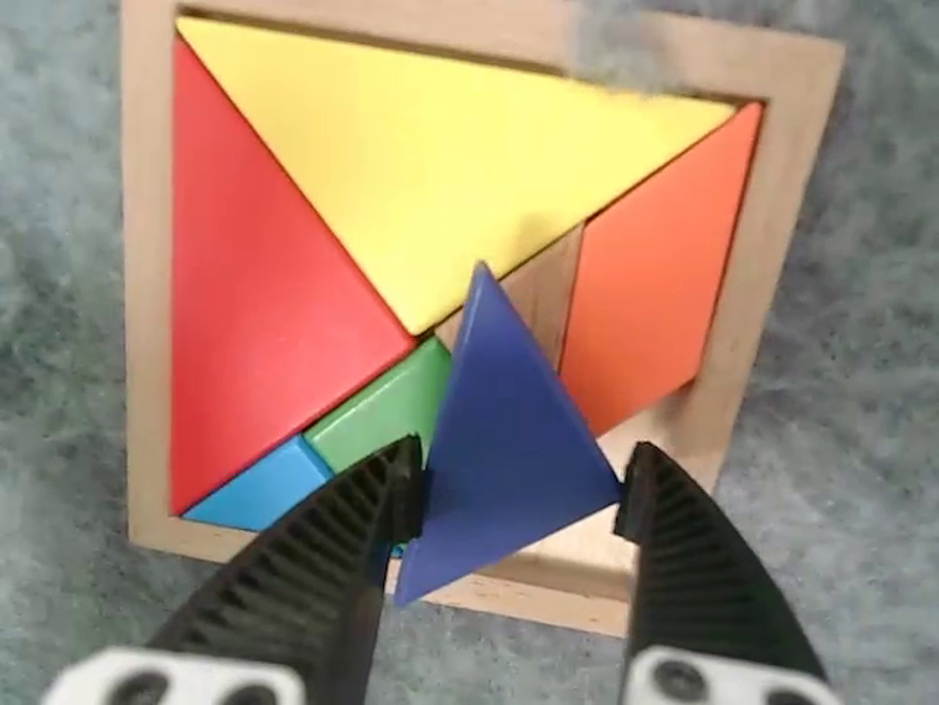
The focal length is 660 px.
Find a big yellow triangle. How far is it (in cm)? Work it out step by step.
Pixel: (427, 176)
Edges: (411, 332), (455, 61)
Apparent size = √((455 − 411)² + (332 − 61)²) = 275 px
Actual size ≈ 4.7 cm
Distance from the camera = focal length × actual size ÷ apparent size = 660 × 4.7 ÷ 275 = 11.3 cm
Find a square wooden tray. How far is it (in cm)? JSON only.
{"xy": [144, 294], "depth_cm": 12.8}
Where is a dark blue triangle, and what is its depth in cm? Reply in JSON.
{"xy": [499, 426], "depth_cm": 11.0}
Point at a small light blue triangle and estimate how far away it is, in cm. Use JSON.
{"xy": [257, 492], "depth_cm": 13.8}
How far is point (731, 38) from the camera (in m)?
0.105
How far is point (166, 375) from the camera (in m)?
0.133
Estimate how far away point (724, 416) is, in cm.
12.4
